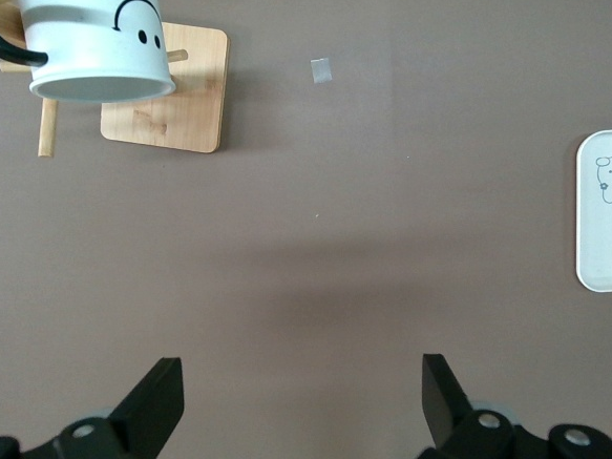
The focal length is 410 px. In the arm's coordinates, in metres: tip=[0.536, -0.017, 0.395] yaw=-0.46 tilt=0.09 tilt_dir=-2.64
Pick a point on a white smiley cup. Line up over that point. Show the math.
White smiley cup: pixel (92, 27)
Where the gripper would land: (338, 210)
Gap right in the picture ≈ -0.147 m
Gap up in the picture ≈ 0.167 m
Picture right, in the arm's axes = (cos(yaw), sin(yaw)) = (cos(-0.46), sin(-0.46)) = (0.896, -0.444)
Picture up, in the arm's axes = (-sin(yaw), cos(yaw)) = (0.444, 0.896)
Move = gap right × picture right + gap up × picture up = -0.147 × (0.896, -0.444) + 0.167 × (0.444, 0.896) = (-0.058, 0.215) m
New position = tip + move = (0.536, -0.017) + (-0.058, 0.215) = (0.478, 0.198) m
Distance to move = √((-0.058)² + 0.215²) = 0.223 m
Lined up to begin with (within 0.02 m)? 0.223 ≥ 0.02, so no
